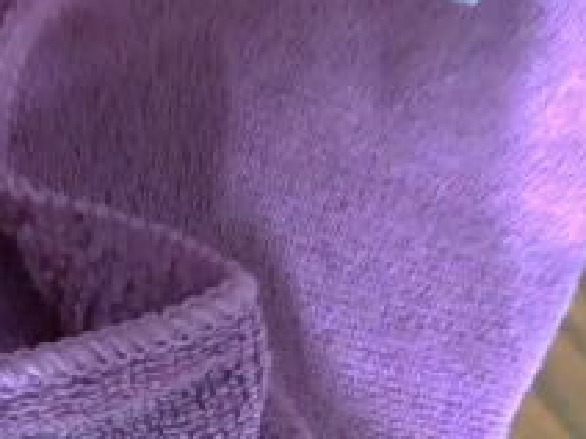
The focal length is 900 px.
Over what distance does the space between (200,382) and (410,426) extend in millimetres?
70

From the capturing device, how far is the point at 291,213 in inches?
5.94

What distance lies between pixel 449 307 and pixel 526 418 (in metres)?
0.10

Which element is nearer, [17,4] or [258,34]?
[17,4]

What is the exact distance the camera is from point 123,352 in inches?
3.89

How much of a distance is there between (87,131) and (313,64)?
0.04 metres

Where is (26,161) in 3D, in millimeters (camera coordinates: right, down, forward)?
(-37, -8, 122)

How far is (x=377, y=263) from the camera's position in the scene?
0.16 m

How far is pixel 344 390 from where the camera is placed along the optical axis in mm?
156

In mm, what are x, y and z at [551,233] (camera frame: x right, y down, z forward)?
(49, 3, 186)

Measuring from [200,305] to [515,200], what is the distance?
0.301ft

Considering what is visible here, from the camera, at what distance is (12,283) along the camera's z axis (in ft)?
0.39

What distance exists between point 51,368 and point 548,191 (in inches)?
4.56

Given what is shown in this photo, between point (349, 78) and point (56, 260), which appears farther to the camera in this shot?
point (349, 78)

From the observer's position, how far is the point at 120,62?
128mm

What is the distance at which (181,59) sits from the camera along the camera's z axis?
0.13 meters

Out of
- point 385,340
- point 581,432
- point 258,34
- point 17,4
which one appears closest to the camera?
point 17,4

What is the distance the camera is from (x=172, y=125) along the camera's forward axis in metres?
0.14

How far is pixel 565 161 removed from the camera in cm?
18.2

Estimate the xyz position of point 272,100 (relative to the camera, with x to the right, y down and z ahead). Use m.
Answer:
(-0.004, -0.018, 0.145)

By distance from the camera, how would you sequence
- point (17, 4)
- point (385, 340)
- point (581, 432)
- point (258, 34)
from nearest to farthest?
point (17, 4) < point (258, 34) < point (385, 340) < point (581, 432)

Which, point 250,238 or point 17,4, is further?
point 250,238
